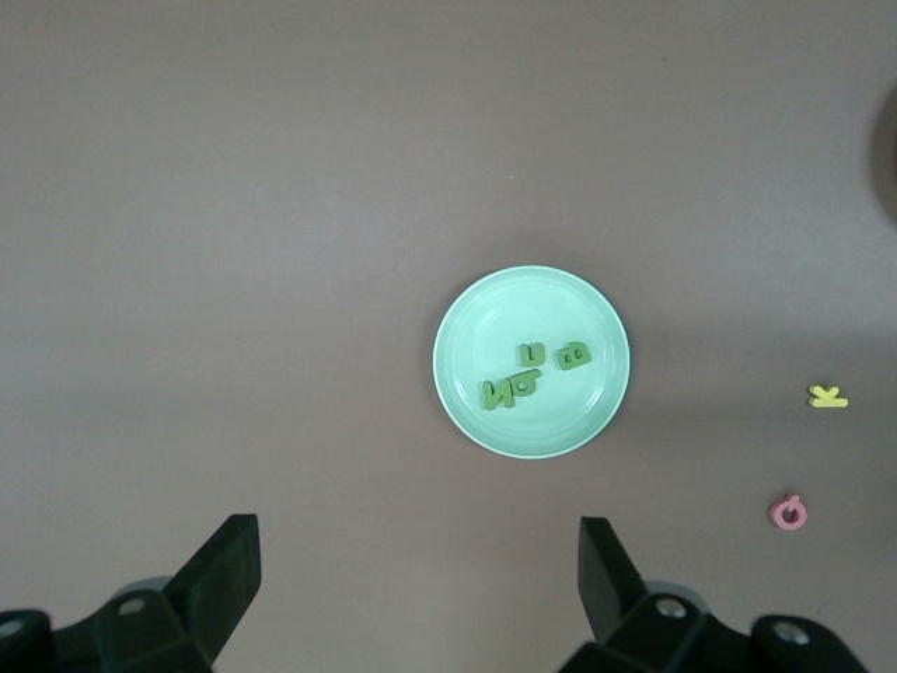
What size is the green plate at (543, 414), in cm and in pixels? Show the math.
Physical size ≈ 19.9 cm
Opposite edges: (433, 362), (628, 362)
Apparent size = 628 − 433 = 195 px
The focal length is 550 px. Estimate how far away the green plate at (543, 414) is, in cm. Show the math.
Distance from the camera = focal length × physical size / apparent size = 550 × 19.9 / 195 = 56.1 cm
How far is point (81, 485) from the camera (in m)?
0.649
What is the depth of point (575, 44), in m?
0.545
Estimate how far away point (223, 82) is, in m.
0.582
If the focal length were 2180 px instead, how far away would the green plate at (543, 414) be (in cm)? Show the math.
Distance from the camera = focal length × physical size / apparent size = 2180 × 19.9 / 195 = 222.5 cm
